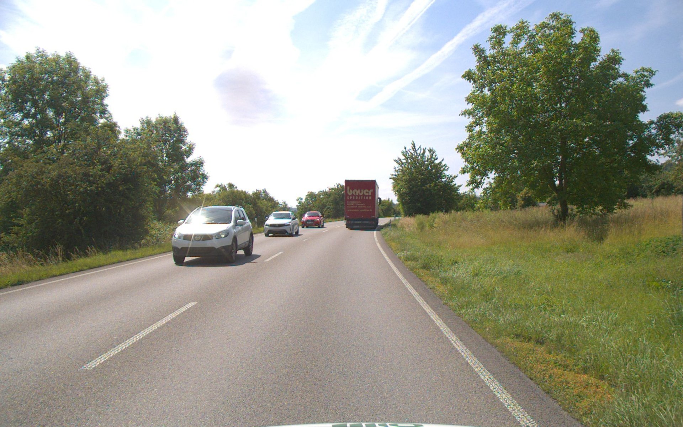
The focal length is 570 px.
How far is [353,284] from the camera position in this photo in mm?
12160

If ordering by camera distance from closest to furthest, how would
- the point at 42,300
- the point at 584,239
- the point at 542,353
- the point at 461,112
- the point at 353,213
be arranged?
the point at 542,353 → the point at 42,300 → the point at 584,239 → the point at 461,112 → the point at 353,213

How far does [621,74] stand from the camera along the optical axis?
2653 centimetres

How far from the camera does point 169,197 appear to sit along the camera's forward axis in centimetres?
4914

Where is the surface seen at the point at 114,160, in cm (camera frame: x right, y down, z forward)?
(-979, -199, 2420)

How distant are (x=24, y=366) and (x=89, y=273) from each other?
30.8ft

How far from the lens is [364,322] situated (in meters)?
8.05

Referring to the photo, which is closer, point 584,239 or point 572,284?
point 572,284

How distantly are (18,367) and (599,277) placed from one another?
9441mm

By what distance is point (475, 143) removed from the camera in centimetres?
3039

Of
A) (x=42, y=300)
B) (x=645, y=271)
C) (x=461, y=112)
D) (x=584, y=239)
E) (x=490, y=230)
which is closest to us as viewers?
(x=42, y=300)

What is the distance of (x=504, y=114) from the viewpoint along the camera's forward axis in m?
26.5

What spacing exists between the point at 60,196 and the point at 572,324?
22.3 m

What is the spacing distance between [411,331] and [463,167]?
22.5m

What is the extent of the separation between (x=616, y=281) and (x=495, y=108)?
766 inches

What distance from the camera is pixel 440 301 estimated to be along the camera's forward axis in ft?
32.7

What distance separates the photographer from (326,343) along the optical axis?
6.74 metres

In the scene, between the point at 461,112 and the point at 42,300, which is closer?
the point at 42,300

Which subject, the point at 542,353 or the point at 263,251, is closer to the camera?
the point at 542,353

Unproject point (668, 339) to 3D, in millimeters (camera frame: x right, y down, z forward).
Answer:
(3351, 1286, 5978)

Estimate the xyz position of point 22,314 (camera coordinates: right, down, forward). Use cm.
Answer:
(-487, 149, 862)

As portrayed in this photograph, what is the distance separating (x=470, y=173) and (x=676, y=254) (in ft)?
59.7

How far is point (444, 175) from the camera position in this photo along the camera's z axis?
69964mm
